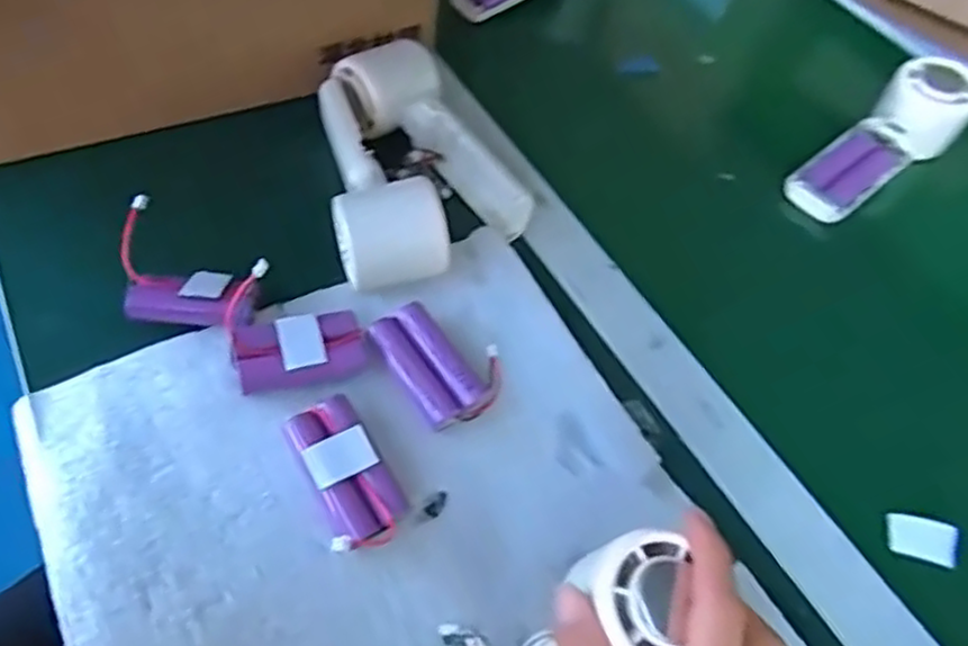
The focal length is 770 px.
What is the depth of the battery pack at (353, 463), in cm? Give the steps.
Edges: (320, 402), (384, 542)
Actual span ≈ 7.2 cm
Apparent span = √((384 - 320)² + (542 - 402)²) = 154 px
Depth = focal length · actual span / apparent span = 770 · 7.2 / 154 = 36.0 cm
